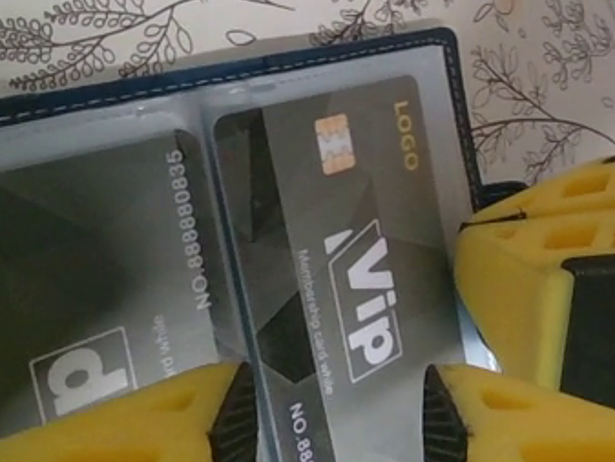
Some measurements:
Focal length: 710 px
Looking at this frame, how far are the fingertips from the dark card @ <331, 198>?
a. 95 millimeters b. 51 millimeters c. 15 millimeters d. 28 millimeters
b. 51 millimeters

